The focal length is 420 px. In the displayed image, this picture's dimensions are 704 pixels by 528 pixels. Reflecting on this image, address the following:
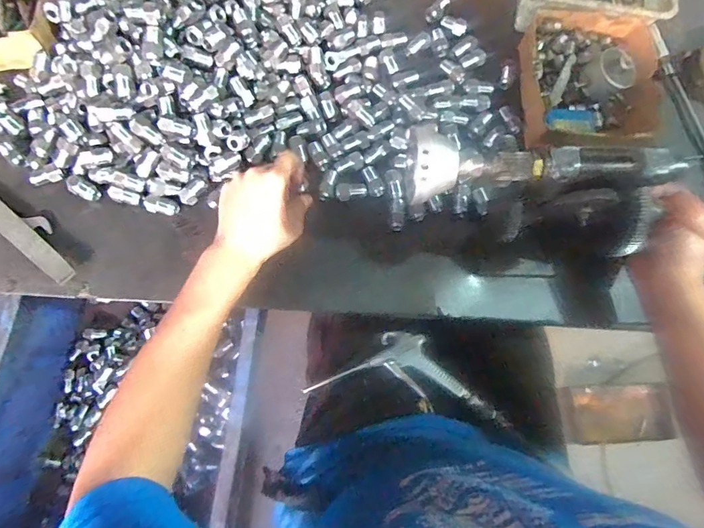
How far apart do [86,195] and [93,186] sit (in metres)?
0.012

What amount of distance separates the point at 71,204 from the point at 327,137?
0.300 m

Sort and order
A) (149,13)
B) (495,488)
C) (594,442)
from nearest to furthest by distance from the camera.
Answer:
(495,488), (149,13), (594,442)

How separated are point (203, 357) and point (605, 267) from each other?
418 mm

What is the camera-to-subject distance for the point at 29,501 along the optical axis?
56.4 centimetres

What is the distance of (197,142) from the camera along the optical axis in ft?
1.466

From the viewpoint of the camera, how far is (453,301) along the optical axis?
18.16 inches

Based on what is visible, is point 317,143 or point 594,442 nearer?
point 317,143

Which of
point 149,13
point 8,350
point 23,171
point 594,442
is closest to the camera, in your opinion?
point 149,13

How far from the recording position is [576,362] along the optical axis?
3.500 feet

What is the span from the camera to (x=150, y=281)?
450mm

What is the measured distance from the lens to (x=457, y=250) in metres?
0.473

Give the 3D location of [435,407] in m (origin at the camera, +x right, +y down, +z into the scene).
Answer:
(0.104, 0.181, 0.536)

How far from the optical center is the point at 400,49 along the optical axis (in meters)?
0.534

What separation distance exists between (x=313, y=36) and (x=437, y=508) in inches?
19.15

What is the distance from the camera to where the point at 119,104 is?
0.414 meters

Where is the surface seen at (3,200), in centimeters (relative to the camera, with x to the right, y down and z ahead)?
(-38.6, -7.1, 45.4)

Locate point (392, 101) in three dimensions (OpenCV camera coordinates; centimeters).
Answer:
(4.8, -19.3, 50.4)

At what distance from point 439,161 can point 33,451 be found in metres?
0.659

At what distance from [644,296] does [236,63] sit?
1.591 feet

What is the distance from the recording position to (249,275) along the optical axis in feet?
1.247

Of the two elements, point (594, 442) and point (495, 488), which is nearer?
point (495, 488)

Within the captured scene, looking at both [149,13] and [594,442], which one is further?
[594,442]
